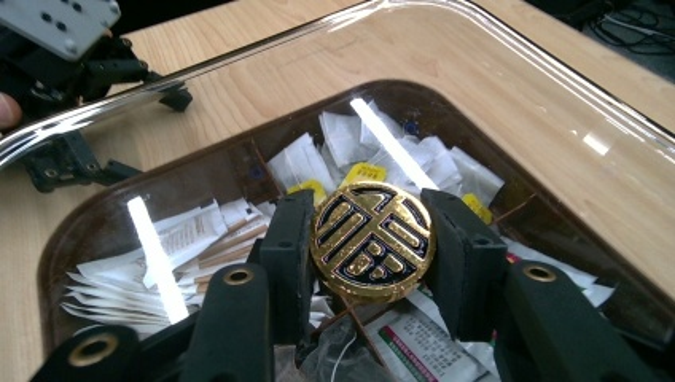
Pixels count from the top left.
Question: What's the grasp width for the gold coin @ column 371, row 241?
1. 31 mm 2. 7 mm 3. 14 mm
Answer: 1

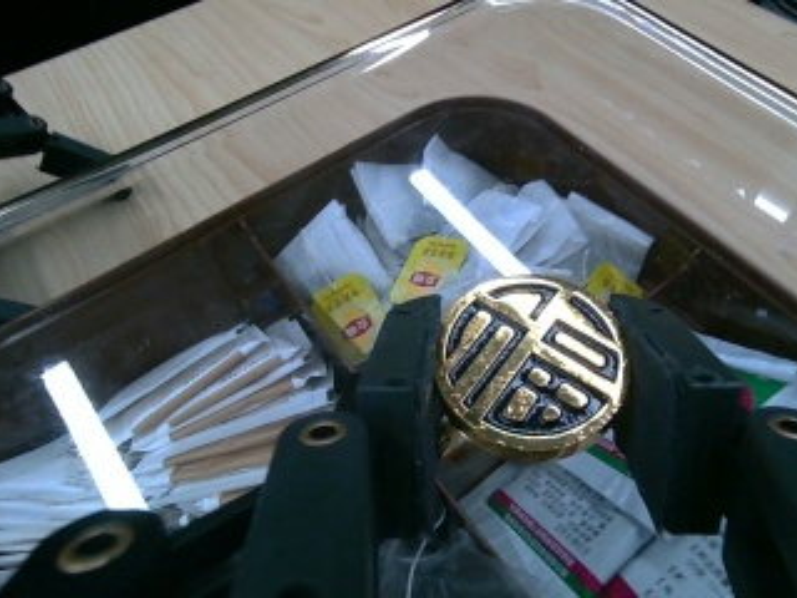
Question: What's the grasp width for the round gold-and-black knob @ column 529, row 352?
1. 29 mm 2. 54 mm
Answer: 1

